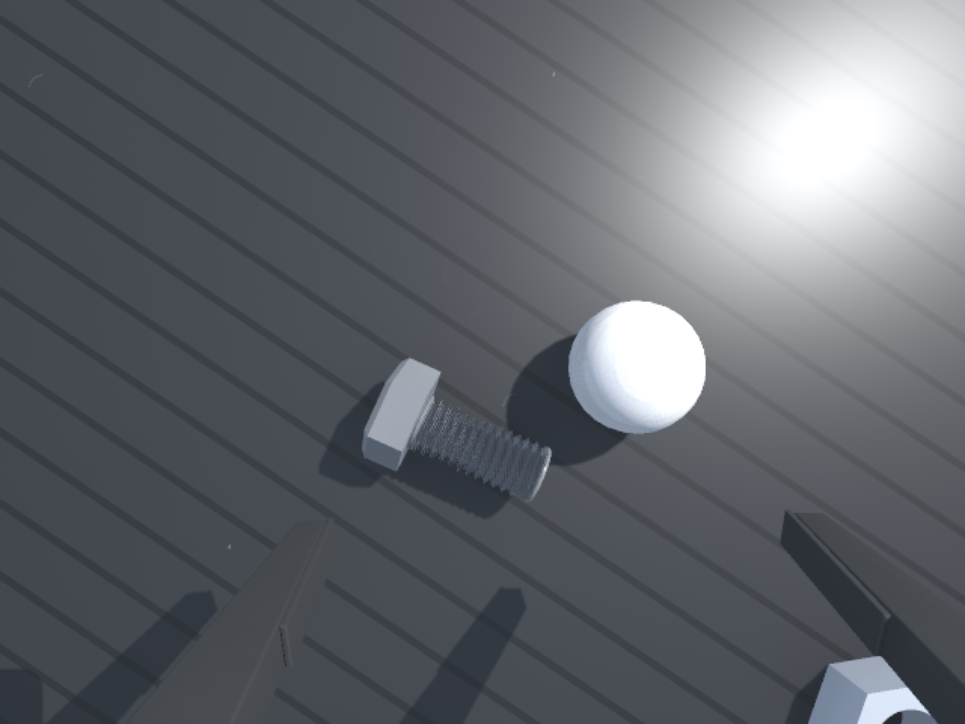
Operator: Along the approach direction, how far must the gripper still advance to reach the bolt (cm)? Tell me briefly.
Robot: 6.0 cm more.
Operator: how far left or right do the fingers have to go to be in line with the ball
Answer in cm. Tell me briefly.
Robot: Just about 2.8 cm right.
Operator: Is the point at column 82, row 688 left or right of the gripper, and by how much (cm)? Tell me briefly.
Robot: 15.5 cm left, roughly.
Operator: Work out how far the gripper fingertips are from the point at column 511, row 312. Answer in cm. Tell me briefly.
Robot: Approximately 10.0 cm.
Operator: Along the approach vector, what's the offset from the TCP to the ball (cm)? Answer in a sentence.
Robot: I'd say 4.9 cm.
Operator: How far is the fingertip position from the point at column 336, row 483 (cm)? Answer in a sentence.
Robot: The fingertips are 10.5 cm from the point at column 336, row 483.
